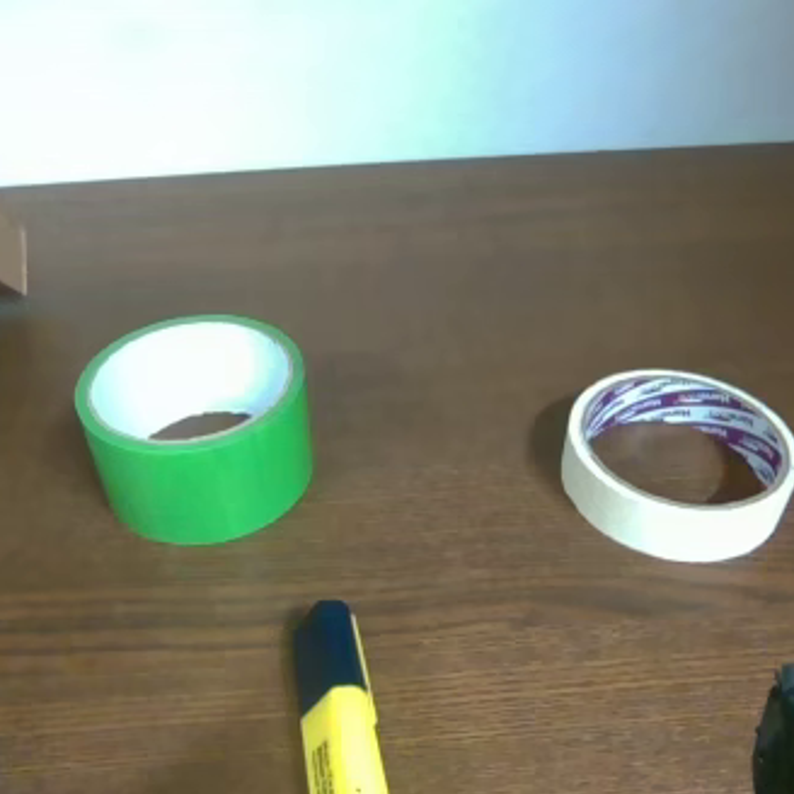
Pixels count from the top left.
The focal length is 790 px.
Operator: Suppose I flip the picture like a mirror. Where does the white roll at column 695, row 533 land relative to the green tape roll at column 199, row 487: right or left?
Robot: Left.
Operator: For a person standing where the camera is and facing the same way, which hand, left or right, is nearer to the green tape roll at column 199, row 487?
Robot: Left.
